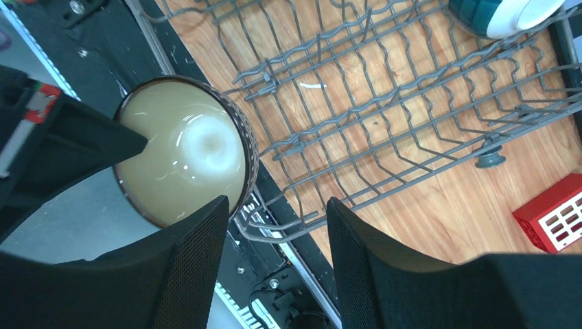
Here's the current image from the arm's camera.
### how far in front of the tool tip is the red toy block @ 548,217, along the approach
Measure in centimeters.
about 11.2 cm

### Tell me if the red toy block @ 548,217 is further right than the fingers. Reply YES or NO.
YES

